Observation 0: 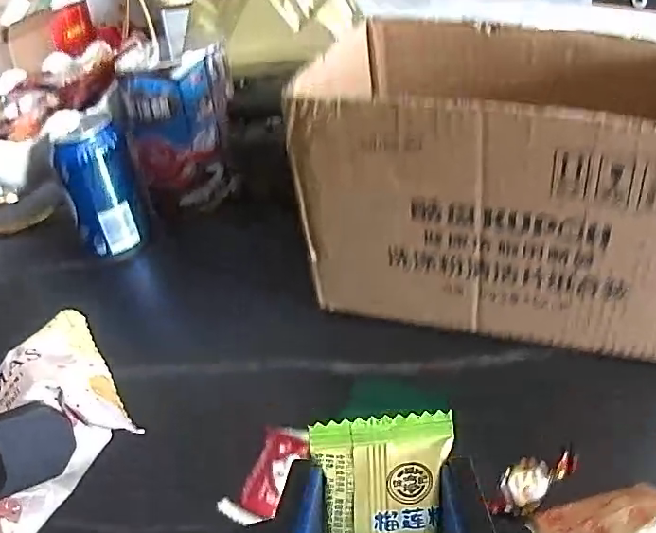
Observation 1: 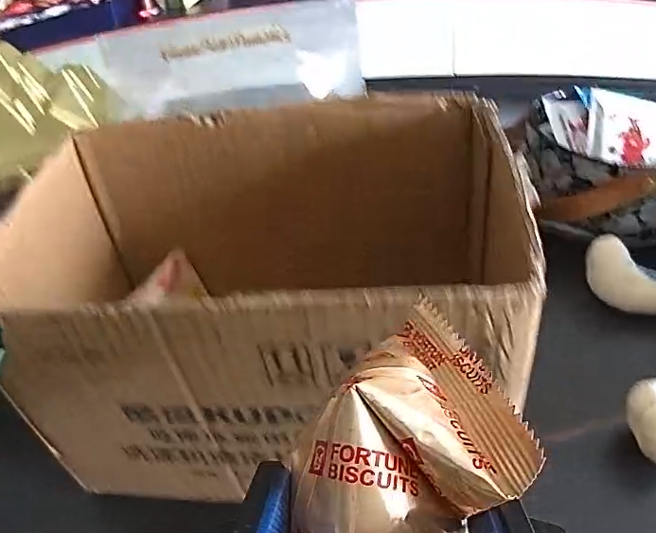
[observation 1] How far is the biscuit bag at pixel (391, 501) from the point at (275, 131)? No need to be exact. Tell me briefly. roughly 24 centimeters
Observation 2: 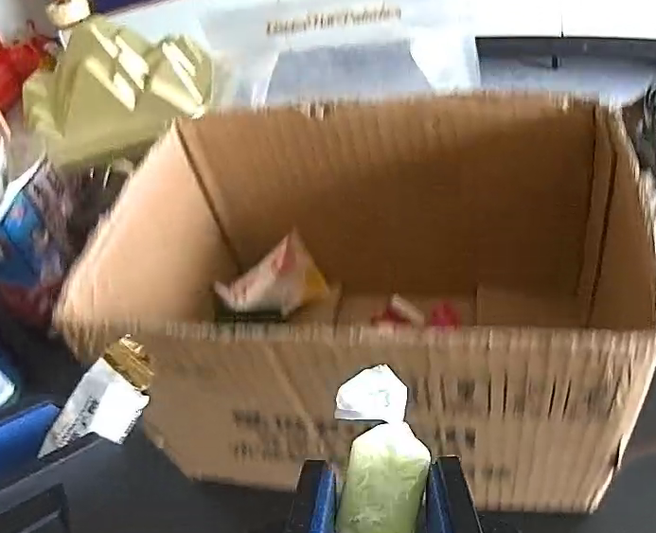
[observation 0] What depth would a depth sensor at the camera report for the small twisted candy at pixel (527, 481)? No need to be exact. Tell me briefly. Somewhere near 24 centimeters.
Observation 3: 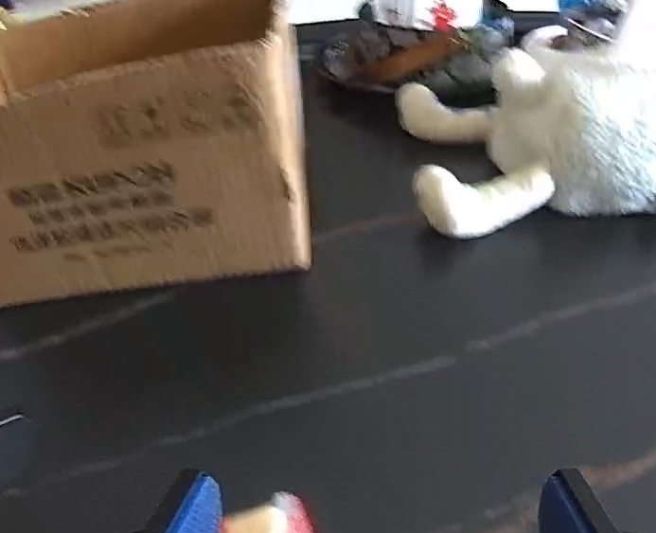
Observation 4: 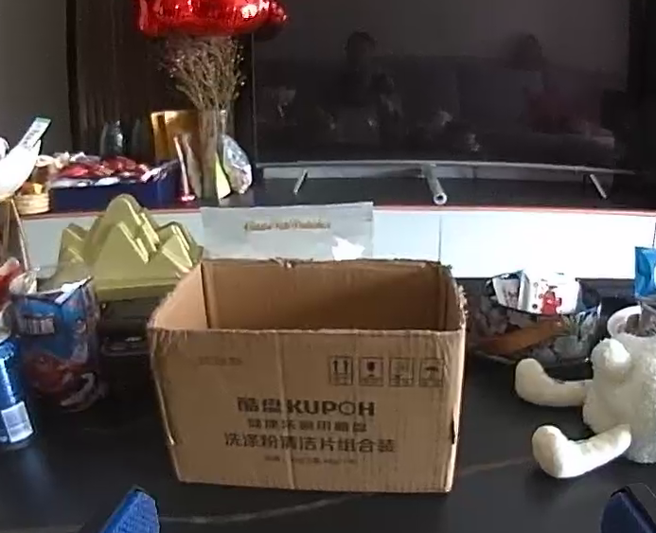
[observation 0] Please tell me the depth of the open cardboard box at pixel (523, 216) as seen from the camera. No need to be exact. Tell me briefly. 28 centimeters.
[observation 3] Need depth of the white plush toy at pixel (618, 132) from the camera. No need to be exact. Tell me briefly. That's 33 centimeters.
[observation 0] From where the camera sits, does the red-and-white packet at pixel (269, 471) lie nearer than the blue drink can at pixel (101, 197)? yes
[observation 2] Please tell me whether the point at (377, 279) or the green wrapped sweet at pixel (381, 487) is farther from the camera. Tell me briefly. The point at (377, 279), by depth.
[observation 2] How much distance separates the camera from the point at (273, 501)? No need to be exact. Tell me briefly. About 31 centimeters from the camera.
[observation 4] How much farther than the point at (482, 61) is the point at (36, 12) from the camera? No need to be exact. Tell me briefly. That's about 151 centimeters.
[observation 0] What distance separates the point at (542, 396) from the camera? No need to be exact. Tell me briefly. The depth is 30 centimeters.
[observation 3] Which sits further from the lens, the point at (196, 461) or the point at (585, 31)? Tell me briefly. Looks like the point at (585, 31).
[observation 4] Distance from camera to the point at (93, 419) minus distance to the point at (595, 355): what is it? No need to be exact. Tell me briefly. Roughly 8 centimeters.
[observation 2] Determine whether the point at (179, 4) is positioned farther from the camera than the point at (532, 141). yes
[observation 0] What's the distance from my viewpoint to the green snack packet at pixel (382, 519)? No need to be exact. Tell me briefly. Estimated at 11 centimeters.
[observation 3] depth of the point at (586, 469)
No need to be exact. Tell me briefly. It's 25 centimeters away.
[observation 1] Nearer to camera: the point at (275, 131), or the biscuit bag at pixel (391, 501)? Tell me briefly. The biscuit bag at pixel (391, 501) is in front.
